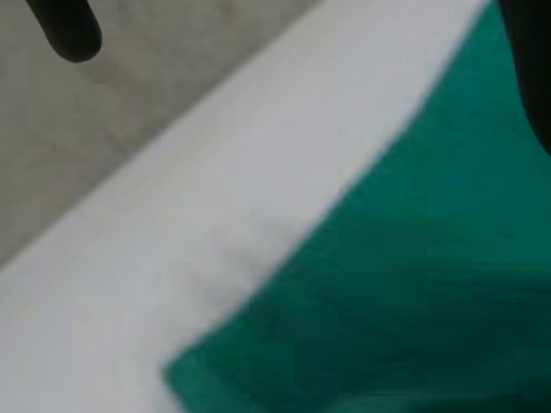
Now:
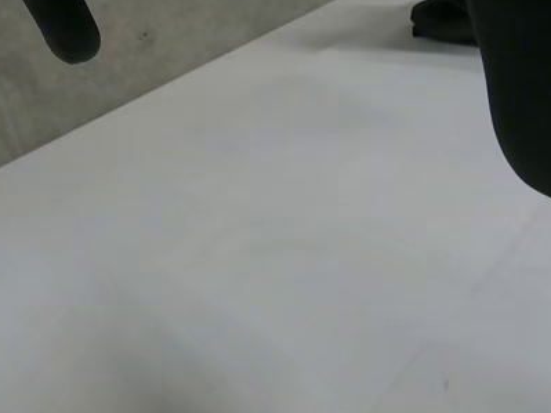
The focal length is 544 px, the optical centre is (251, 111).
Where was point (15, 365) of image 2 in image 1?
[176, 344]
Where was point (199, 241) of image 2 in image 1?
[345, 177]
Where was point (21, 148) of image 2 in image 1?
[147, 151]
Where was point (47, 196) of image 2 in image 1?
[179, 184]
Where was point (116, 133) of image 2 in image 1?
[234, 111]
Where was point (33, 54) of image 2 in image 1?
[135, 56]
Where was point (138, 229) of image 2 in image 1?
[276, 186]
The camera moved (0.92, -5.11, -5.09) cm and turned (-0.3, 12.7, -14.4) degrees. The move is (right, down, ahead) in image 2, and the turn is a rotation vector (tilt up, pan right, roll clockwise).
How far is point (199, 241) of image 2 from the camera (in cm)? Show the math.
Same point in image 1: (345, 177)
Lens distortion: small
Without the rotation = (345, 177) rotated by (0.3, -12.7, 14.4) degrees = (206, 180)
Parallax in y = 180 - 241 = -61 px
Pixels from centre = 180 - 111 = 69 px
Depth = (focal length · move down - pixels from centre · move ahead) / parallax = (544 · (-5.11) - 69 · (-5.09)) / (-61) = (-2779.84 - (-351.21)) / (-61) = -2428.63 / (-61) = 39.8 cm
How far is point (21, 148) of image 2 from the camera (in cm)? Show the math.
Same point in image 1: (147, 151)
Lens distortion: small
Without the rotation = (147, 151) rotated by (0.3, -12.7, 14.4) degrees = (8, 106)
Parallax in y = 106 - 148 = -42 px
Pixels from centre = 106 - 111 = -5 px
Depth = (focal length · move down - pixels from centre · move ahead) / parallax = (544 · (-5.11) - (-5) · (-5.09)) / (-42) = (-2779.84 - 25.45) / (-42) = -2805.29 / (-42) = 66.8 cm
